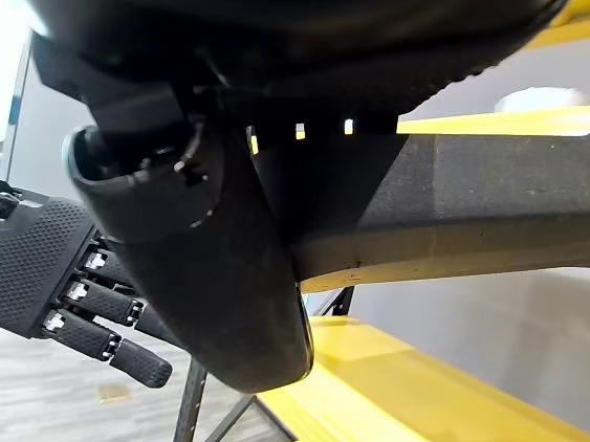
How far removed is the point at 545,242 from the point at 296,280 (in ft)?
0.241

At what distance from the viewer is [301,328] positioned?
3.68 inches

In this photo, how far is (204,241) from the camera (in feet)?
0.212

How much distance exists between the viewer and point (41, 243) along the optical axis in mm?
202

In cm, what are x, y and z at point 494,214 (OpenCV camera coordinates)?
(5.3, -0.2, 8.5)

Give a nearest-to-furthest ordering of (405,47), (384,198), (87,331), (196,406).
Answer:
(405,47) → (384,198) → (87,331) → (196,406)

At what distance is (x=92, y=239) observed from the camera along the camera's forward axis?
8.04 inches

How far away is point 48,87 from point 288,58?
4.2 cm

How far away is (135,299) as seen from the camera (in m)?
0.195

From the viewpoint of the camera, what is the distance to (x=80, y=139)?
0.201 ft

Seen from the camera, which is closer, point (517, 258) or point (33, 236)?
point (517, 258)

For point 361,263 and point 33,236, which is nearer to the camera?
point 361,263

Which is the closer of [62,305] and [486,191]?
[486,191]

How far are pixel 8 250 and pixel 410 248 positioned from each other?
0.243 meters

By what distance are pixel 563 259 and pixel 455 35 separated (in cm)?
8.7

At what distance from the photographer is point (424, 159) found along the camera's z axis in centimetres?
8.6

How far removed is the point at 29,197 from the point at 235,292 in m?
0.211

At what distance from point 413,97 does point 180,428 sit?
0.830 m

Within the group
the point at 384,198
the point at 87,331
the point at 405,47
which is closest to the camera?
the point at 405,47

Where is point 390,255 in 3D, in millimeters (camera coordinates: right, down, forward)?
(27, 10, 89)

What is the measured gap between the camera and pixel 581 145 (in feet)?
0.300

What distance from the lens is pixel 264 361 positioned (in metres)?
0.092

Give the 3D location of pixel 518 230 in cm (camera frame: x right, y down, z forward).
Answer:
(6.2, 0.3, 8.8)
